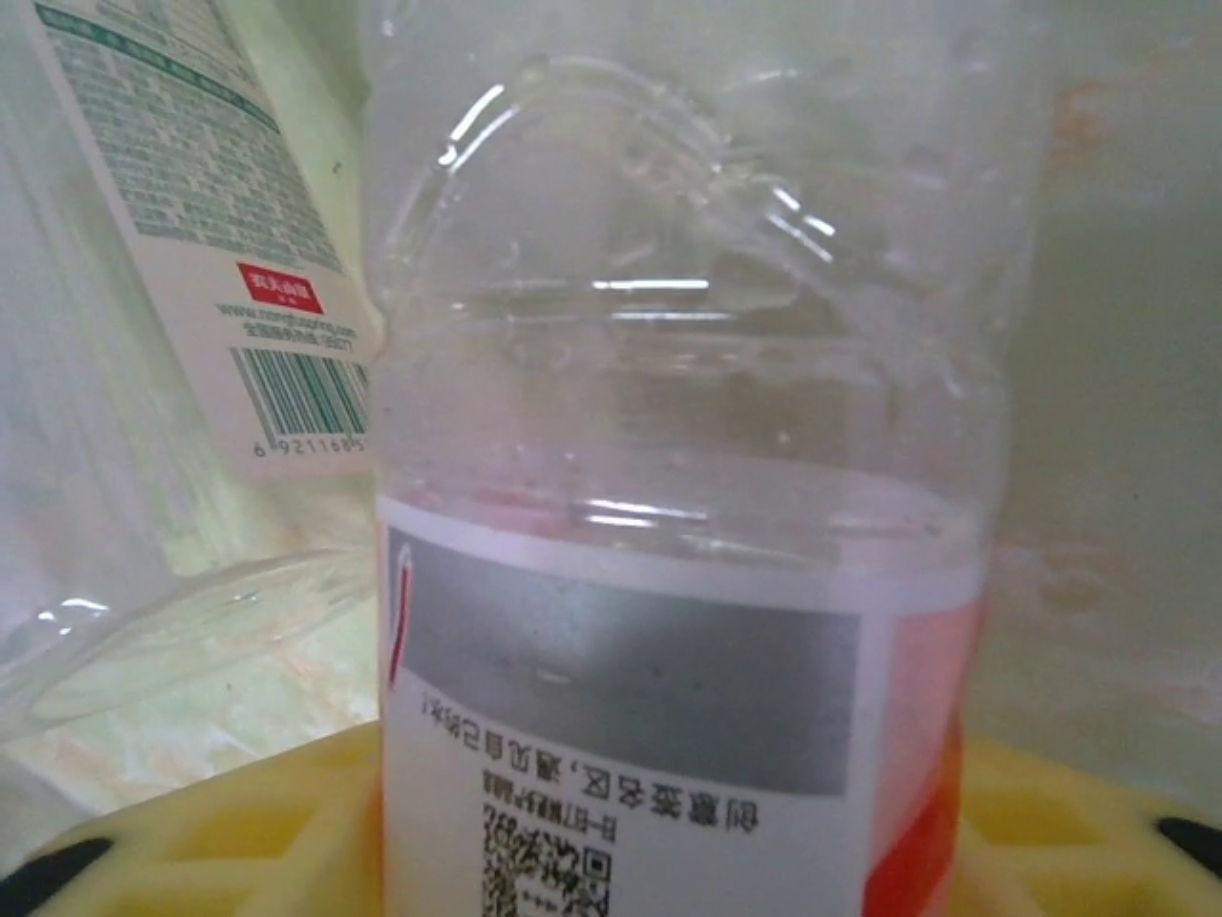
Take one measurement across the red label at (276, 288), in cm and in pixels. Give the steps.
Real size: about 1.0 cm
Opposite edges: (244, 280), (317, 299)
Apparent size = sqrt((317 - 244)^2 + (299 - 280)^2) = 75 px
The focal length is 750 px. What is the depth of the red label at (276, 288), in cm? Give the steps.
Depth = focal length * real size / apparent size = 750 * 1.0 / 75 = 10.0 cm
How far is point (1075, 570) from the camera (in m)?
0.10
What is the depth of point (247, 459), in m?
0.09
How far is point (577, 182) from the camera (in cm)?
12.0
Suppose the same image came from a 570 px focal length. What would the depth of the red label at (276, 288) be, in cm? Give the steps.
Depth = focal length * real size / apparent size = 570 * 1.0 / 75 = 7.6 cm
